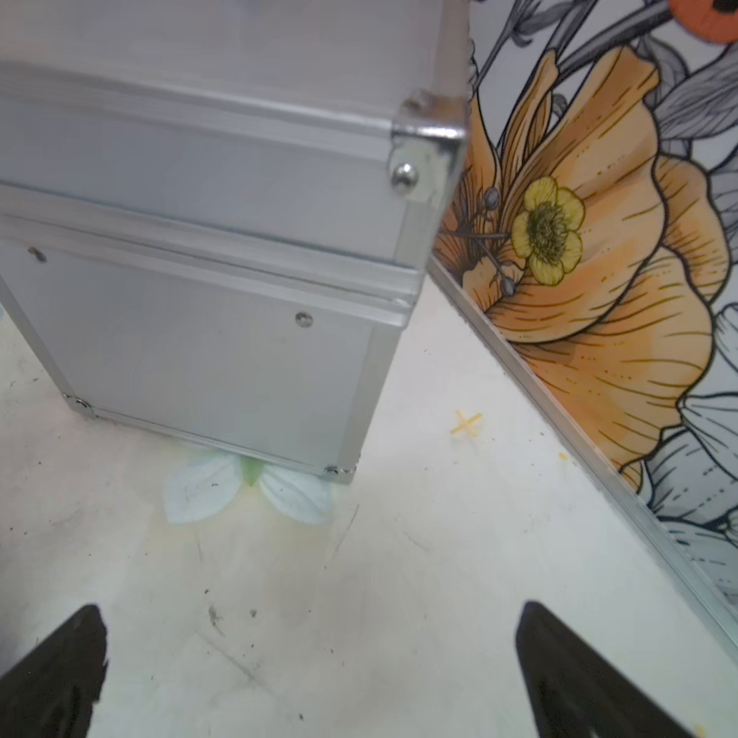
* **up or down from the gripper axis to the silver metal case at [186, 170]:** up
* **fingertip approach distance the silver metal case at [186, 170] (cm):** 5.1
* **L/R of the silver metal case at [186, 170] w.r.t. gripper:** left
